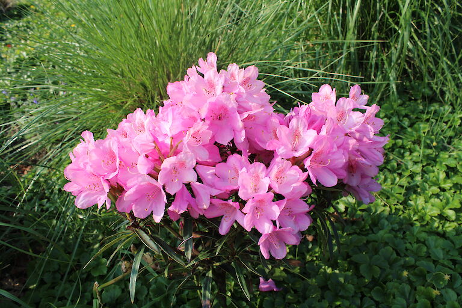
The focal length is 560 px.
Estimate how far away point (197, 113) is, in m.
0.644
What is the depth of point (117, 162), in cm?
62.7
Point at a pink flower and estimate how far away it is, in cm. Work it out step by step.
Position in the image: (325, 162)
Edges: (323, 135), (327, 186)
Size in pixels = √((327 − 323)² + (186 − 135)²) = 51 px
Real size ≈ 5.9 cm
Distance = focal length × real size / size in pixels = 560 × 5.9 / 51 = 64.8 cm
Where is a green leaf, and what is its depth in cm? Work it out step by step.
Position in the image: (135, 273)
Edges: (132, 303), (142, 246)
Size in pixels = √((142 − 132)² + (303 − 246)²) = 58 px
Real size ≈ 7.1 cm
Distance = focal length × real size / size in pixels = 560 × 7.1 / 58 = 68.6 cm
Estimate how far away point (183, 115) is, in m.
0.642
